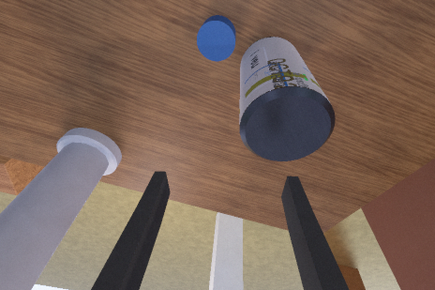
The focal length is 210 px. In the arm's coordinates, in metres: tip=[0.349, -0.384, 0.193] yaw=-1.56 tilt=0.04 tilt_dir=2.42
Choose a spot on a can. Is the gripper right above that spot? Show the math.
Can: at (281, 103)
Where the gripper would land: (233, 77)
Gap right in the image ≈ 0.031 m
Gap up in the image ≈ 0.040 m (measured parallel to the ground, though from here the point appears below the landing spot)
Image right, in the arm's axes = (cos(yaw), sin(yaw)) = (cos(-1.56), sin(-1.56)) = (0.011, -1.000)
Image up, in the arm's axes = (-sin(yaw), cos(yaw)) = (1.000, 0.011)
Move = gap right × image right + gap up × image up = 0.031 × (0.011, -1.000) + 0.040 × (1.000, 0.011) = (0.040, -0.031) m
Goal = tip + move = (0.349, -0.384) + (0.040, -0.031) = (0.389, -0.415) m
Distance to move = √(0.040² + (-0.031)²) = 0.051 m
Lined up (within 0.02 m)? 0.051 ≥ 0.02, so no
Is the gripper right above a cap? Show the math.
Cap: at (217, 37)
Where the gripper would land: (233, 77)
Gap right in the image ≈ -0.018 m
Gap up in the image ≈ 0.051 m
Image right, in the arm's axes = (cos(yaw), sin(yaw)) = (cos(-1.56), sin(-1.56)) = (0.011, -1.000)
Image up, in the arm's axes = (-sin(yaw), cos(yaw)) = (1.000, 0.011)
Move = gap right × image right + gap up × image up = -0.018 × (0.011, -1.000) + 0.051 × (1.000, 0.011) = (0.051, 0.019) m
Goal = tip + move = (0.349, -0.384) + (0.051, 0.019) = (0.400, -0.365) m
Distance to move = √(0.051² + 0.019²) = 0.054 m
Lined up (within 0.02 m)? 0.054 ≥ 0.02, so no
